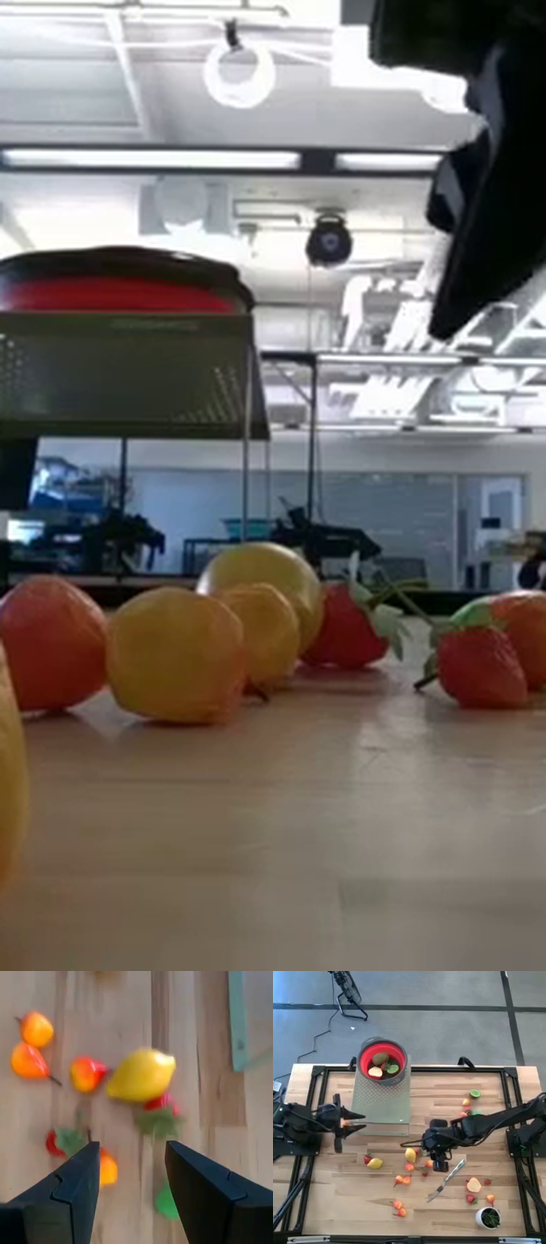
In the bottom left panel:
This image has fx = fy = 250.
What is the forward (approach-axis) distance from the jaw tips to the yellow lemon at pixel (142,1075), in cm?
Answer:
10.1 centimetres
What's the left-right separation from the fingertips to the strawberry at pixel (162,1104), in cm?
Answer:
right by 3.0 centimetres
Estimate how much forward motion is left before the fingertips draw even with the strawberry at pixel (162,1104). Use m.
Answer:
0.096 metres
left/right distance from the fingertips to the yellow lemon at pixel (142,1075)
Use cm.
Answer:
right by 1.3 centimetres
